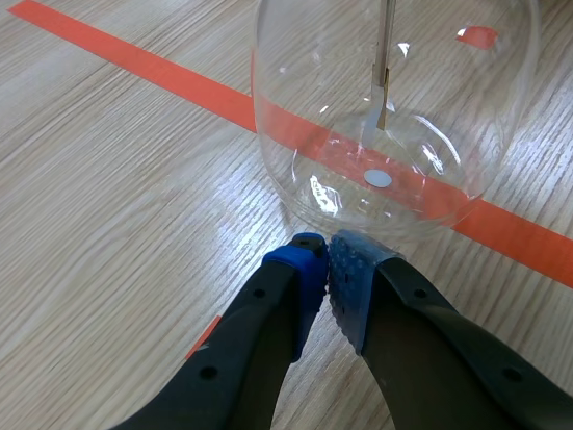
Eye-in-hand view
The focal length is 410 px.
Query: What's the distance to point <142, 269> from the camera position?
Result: I'd estimate 17.2 cm.
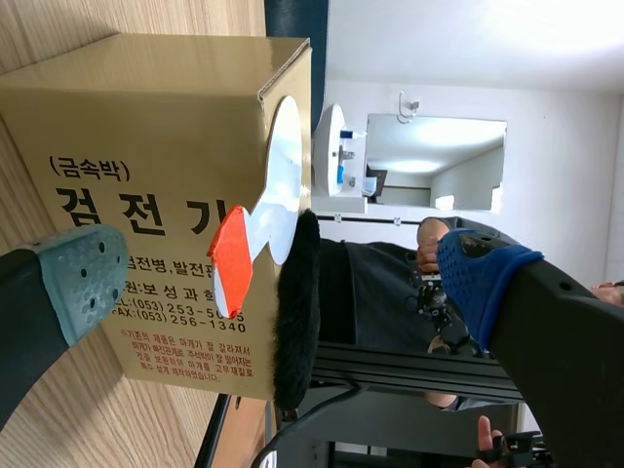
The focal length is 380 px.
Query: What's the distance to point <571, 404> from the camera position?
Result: I'd estimate 6.8 cm.
